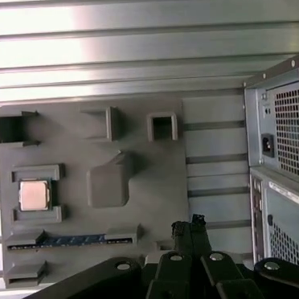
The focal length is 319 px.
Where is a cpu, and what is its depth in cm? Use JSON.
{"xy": [33, 194], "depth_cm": 35.5}
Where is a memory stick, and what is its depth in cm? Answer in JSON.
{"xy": [71, 239], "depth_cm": 35.7}
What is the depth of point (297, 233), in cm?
24.5
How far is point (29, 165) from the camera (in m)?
0.370
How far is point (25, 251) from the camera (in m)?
0.365
